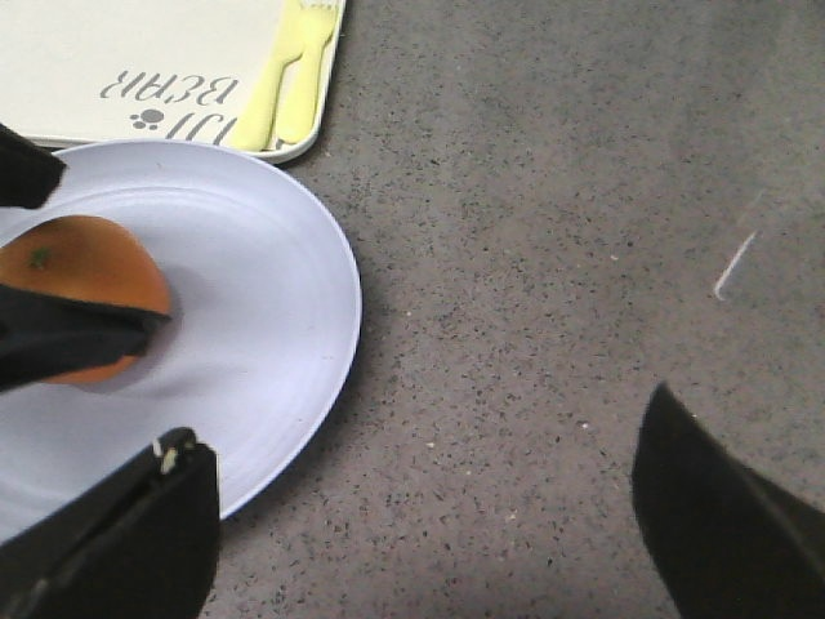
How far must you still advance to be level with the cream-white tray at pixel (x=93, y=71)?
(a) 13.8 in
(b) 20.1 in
a
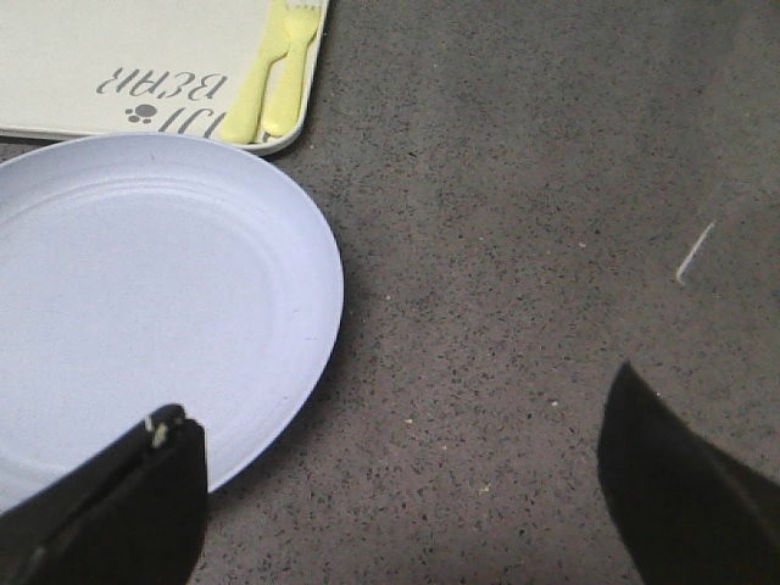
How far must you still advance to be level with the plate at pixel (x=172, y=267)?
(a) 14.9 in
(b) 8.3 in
b
